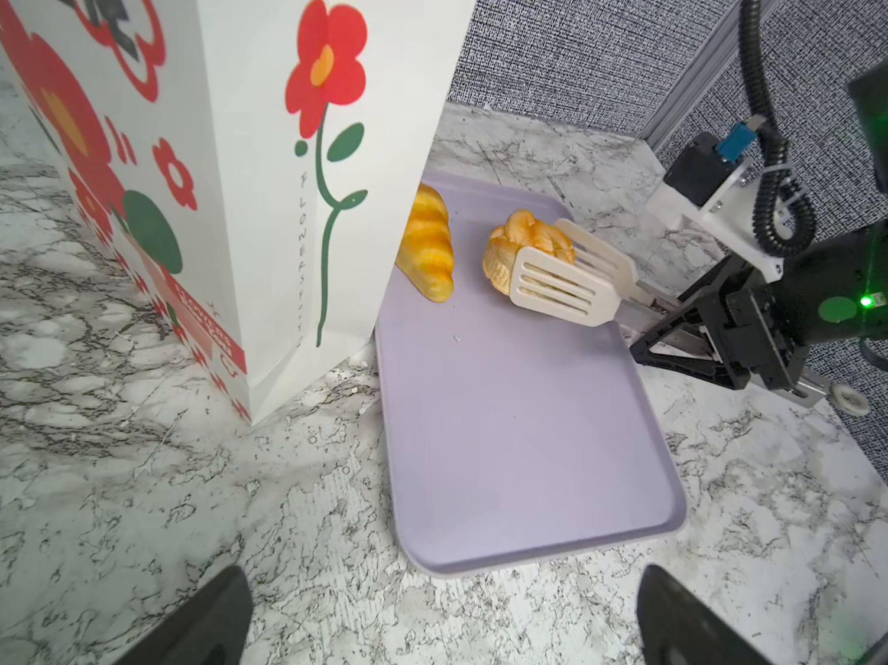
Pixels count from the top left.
[request] how far in front of the tool tip is the purple tray at column 531, row 469, along the approach
[reply] 191mm
[request] Tell me the up/down offset of the ridged croissant at column 425, row 258 relative to the end effector's line of sight in the wrist image.
[reply] up 7mm
[request] Must the end effector translate rightward to align with the purple tray at column 531, row 469?
[reply] yes
[request] How far forward until the jaws are level with the ridged croissant at column 425, row 258?
[reply] 293mm
[request] How far do I need to slide sideways to line up with the ridged croissant at column 425, row 258?
[reply] left 9mm
